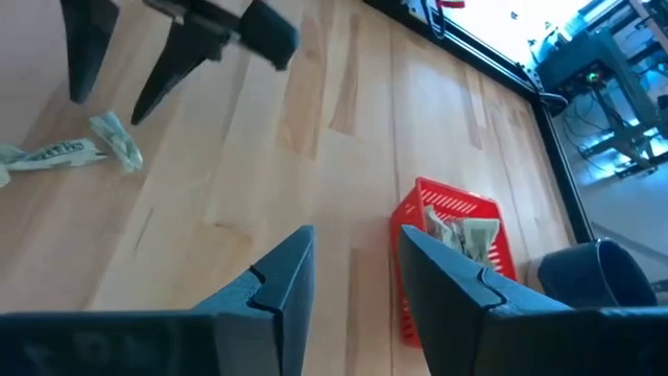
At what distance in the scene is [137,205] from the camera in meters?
0.237

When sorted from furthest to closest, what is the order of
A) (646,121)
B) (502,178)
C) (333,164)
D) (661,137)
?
(661,137)
(646,121)
(502,178)
(333,164)

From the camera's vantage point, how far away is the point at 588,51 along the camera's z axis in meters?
2.856

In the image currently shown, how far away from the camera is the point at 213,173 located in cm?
27.6

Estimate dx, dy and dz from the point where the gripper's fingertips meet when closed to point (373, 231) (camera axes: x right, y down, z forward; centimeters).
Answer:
(2.9, 2.6, 22.2)

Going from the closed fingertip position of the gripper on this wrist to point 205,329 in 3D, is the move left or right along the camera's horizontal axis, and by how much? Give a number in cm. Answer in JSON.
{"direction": "left", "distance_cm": 2.3}

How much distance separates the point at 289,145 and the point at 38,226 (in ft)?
0.641

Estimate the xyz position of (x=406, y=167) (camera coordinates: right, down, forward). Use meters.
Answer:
(0.087, -0.021, 0.399)

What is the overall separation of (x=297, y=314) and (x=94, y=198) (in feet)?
0.706

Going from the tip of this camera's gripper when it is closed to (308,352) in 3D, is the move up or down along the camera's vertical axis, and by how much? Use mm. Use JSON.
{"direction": "down", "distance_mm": 105}

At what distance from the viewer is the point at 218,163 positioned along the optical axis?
0.925 feet

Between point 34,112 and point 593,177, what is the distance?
3.494 metres

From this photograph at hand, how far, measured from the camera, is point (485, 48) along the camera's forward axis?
2.065ft

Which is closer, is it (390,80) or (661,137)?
(390,80)

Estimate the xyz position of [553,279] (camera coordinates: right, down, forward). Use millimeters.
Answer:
(249, 105, 378)

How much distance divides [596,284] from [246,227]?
350mm

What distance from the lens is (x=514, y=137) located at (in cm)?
57.1

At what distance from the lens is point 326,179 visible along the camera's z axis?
331 millimetres

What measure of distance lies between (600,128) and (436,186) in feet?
12.011

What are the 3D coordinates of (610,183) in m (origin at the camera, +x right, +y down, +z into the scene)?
(2.402, -0.021, 2.900)

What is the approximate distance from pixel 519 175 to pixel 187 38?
0.496 meters

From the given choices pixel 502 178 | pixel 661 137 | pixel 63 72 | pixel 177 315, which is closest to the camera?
pixel 177 315

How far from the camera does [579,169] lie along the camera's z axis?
2735mm

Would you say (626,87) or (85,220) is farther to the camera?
(626,87)

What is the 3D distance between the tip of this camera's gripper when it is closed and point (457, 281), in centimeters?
4.2

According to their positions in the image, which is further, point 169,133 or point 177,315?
point 169,133

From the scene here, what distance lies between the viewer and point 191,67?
0.755ft
